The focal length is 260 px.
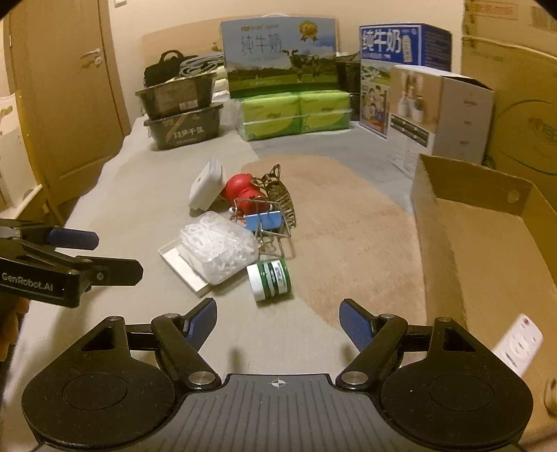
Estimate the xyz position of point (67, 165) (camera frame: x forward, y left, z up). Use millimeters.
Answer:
(1385, 1523, 550)

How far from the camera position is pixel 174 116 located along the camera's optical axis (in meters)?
0.522

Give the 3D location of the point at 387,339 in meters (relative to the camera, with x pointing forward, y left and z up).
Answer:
(0.074, -0.035, -0.032)

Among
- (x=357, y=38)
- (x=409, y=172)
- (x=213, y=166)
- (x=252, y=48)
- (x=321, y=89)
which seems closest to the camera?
(x=213, y=166)

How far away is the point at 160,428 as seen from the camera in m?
0.038

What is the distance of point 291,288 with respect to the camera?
0.231 meters

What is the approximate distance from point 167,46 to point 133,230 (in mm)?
1496

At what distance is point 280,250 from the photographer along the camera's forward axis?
27.0cm

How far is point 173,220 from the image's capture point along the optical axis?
0.330 metres

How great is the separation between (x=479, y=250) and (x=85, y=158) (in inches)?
81.72

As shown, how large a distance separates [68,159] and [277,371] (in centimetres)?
203.7

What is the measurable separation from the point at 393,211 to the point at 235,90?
444 millimetres

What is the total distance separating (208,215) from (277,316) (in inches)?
5.21

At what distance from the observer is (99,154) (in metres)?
1.450

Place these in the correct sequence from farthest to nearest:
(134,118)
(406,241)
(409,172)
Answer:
(134,118), (409,172), (406,241)

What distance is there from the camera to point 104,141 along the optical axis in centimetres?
141.3

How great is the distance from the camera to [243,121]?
1.683 feet

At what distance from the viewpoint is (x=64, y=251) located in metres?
0.300

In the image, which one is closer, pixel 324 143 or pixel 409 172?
pixel 409 172

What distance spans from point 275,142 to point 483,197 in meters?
0.413

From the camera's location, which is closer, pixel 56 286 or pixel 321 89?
pixel 56 286

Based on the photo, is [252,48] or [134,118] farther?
[134,118]

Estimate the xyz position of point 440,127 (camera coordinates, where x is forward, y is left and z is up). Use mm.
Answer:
(284, -226, 156)
